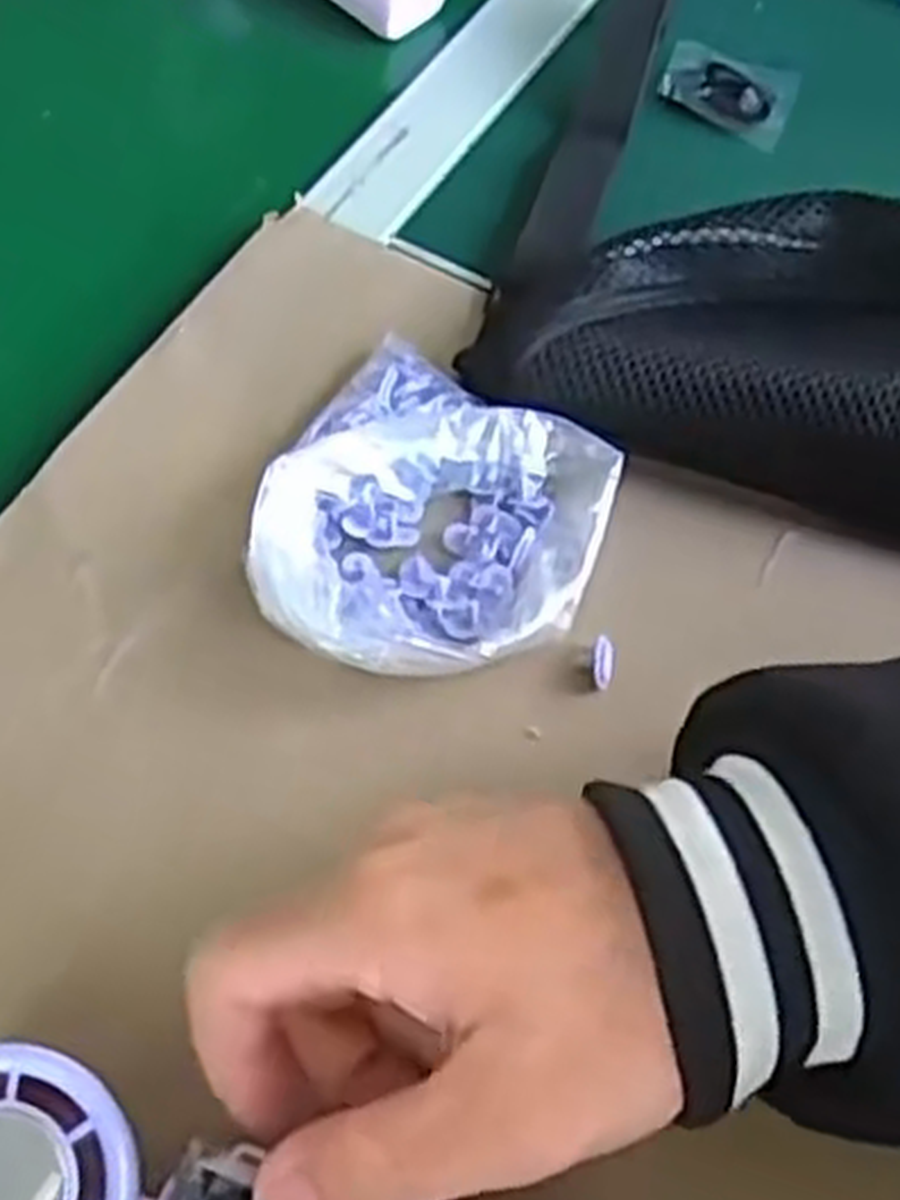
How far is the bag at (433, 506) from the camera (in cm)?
41.2
